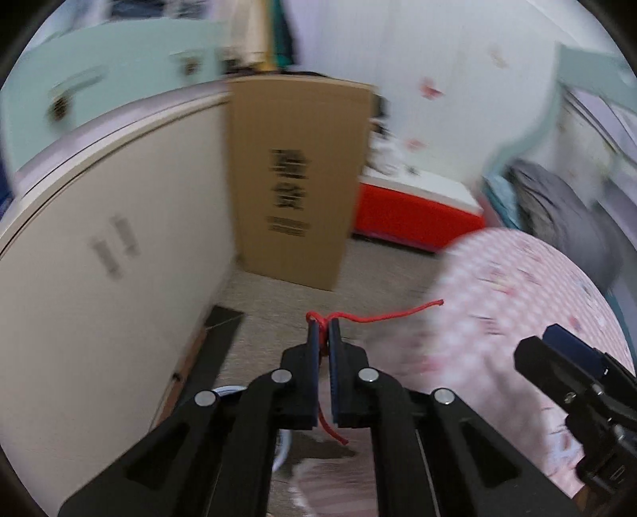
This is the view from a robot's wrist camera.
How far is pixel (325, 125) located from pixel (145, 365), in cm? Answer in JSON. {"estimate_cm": 83.8}
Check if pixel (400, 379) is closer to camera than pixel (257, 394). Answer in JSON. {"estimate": false}
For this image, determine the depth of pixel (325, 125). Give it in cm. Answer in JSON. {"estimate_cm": 59.9}
